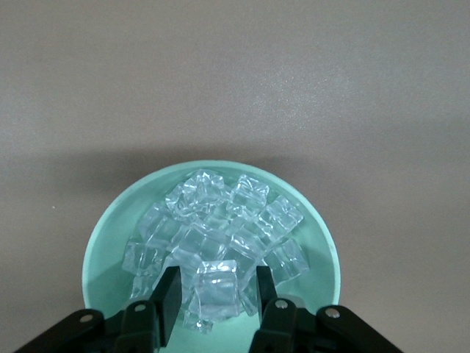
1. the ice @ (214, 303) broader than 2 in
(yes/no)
No
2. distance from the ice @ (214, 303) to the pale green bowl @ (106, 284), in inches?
2.5 in
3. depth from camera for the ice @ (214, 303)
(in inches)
6.4 in
